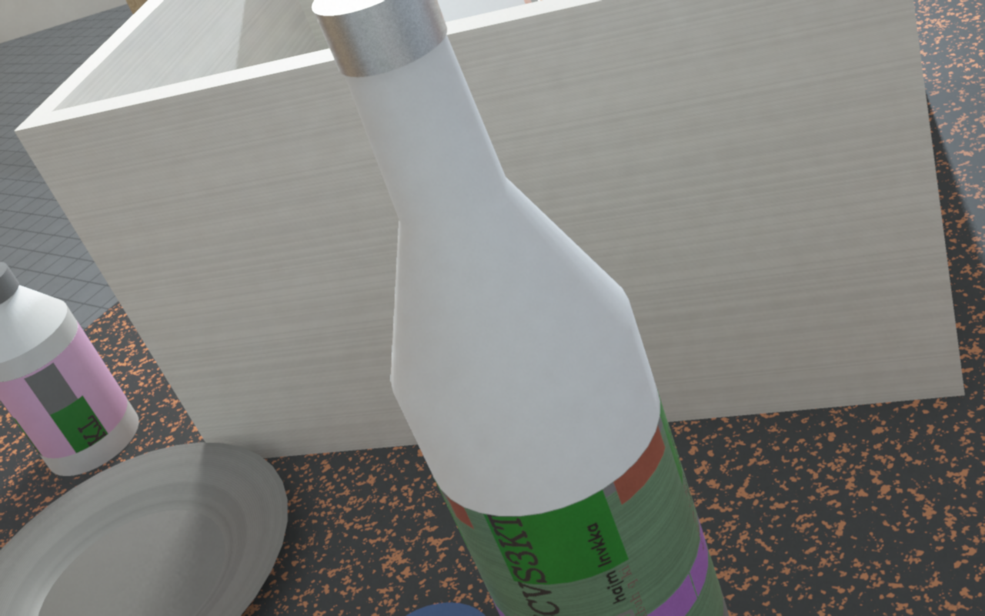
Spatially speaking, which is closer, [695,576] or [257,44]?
[695,576]

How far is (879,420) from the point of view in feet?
1.786

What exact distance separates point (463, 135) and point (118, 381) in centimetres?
54.6

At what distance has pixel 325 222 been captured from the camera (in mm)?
557

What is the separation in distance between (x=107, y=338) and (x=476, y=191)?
0.594m

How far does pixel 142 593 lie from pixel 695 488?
0.930 ft

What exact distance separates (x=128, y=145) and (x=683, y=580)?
1.078 ft

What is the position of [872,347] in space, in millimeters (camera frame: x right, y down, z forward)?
(170, 18, 534)

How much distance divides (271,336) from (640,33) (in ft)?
0.838

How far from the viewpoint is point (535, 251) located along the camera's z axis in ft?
1.073

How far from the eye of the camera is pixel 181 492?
656 mm

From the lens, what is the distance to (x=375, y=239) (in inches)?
21.91

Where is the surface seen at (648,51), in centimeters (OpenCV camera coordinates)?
(6.1, -10.1, 46.9)

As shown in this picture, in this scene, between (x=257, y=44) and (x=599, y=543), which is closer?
(x=599, y=543)

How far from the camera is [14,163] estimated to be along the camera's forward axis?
3067 mm

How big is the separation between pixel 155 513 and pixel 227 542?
6.4cm

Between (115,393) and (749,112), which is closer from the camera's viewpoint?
(749,112)

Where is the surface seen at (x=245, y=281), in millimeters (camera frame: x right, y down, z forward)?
(-122, -13, 591)

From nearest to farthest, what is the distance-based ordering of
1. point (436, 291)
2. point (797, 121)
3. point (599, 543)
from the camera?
point (436, 291) < point (599, 543) < point (797, 121)

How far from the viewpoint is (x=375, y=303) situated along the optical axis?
0.582 meters

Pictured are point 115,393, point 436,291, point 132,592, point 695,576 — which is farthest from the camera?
point 115,393

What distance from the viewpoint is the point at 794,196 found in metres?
0.495

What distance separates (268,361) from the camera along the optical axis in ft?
2.042
